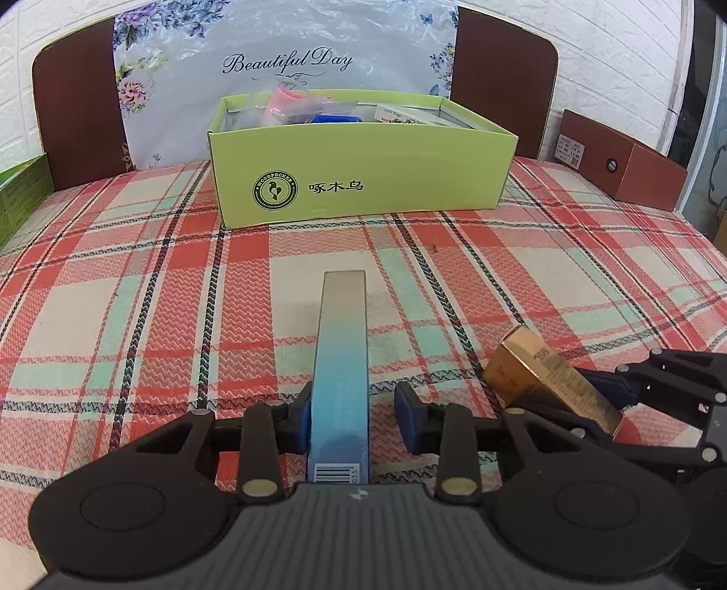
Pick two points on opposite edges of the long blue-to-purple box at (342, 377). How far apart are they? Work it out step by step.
Physical size ≈ 2.0 cm
Edge pixels: (313, 377), (368, 377)
Apparent size = 368 − 313 = 55 px
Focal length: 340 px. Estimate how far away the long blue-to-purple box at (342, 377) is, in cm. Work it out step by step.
Distance = focal length × physical size / apparent size = 340 × 2.0 / 55 = 12.4 cm
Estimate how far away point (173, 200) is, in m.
0.298
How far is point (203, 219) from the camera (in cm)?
27.3
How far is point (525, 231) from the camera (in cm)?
30.5
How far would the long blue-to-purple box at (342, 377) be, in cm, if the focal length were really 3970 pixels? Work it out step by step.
Distance = focal length × physical size / apparent size = 3970 × 2.0 / 55 = 144.4 cm
